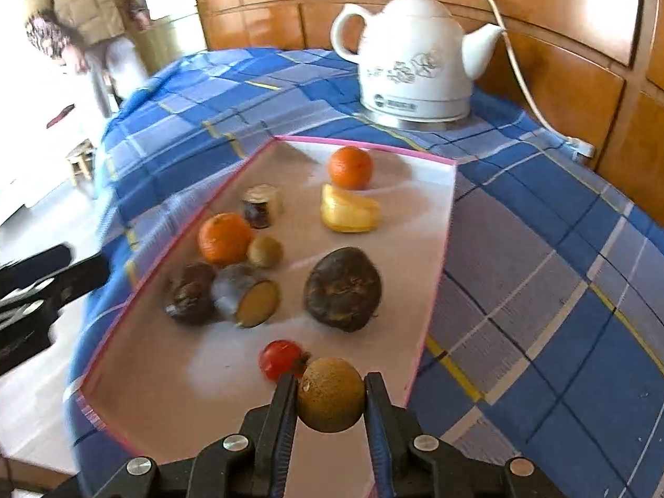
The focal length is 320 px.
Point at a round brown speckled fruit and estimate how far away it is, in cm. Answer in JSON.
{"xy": [332, 389], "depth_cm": 10.6}
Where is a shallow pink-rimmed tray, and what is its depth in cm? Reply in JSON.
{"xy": [166, 387], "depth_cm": 18.5}
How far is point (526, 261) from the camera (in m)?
0.22
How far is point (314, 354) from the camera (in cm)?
19.2
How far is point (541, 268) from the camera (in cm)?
21.9
